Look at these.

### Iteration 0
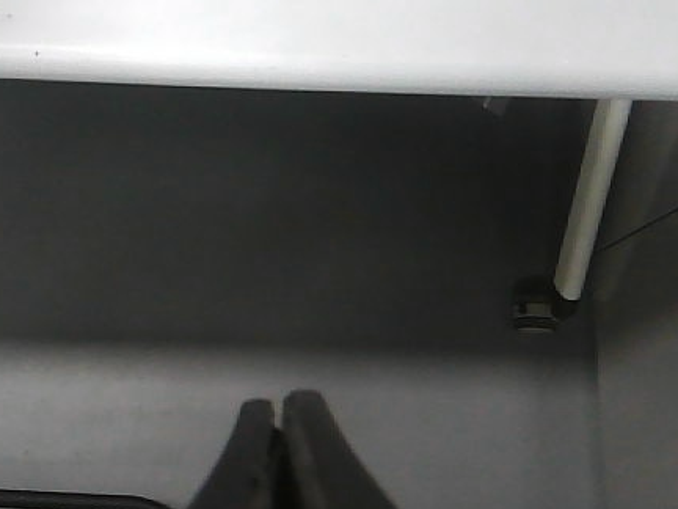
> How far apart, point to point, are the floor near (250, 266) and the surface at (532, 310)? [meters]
0.40 metres
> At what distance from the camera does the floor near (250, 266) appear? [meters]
1.08 metres
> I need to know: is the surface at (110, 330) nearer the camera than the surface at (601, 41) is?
no

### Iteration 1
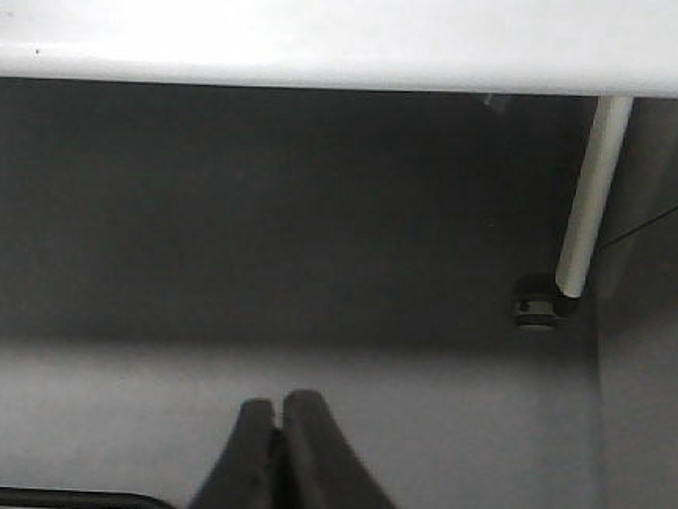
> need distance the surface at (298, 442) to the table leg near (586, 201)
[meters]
0.93 metres

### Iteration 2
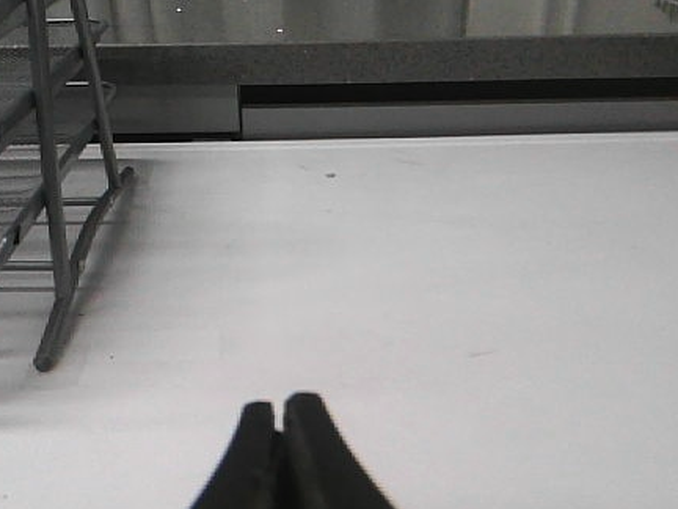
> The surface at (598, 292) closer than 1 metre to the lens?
yes
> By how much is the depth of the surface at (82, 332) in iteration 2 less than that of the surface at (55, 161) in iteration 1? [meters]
0.62 metres
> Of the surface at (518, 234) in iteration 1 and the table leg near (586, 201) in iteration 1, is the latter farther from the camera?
no
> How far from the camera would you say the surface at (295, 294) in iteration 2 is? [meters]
0.50 metres
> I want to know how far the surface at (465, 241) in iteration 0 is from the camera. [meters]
1.12 metres
